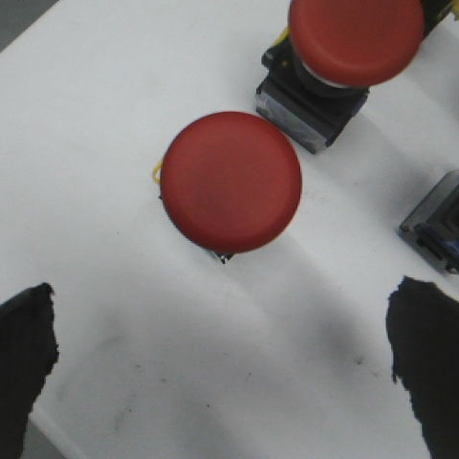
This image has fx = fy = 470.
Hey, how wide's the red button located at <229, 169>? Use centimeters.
3.7
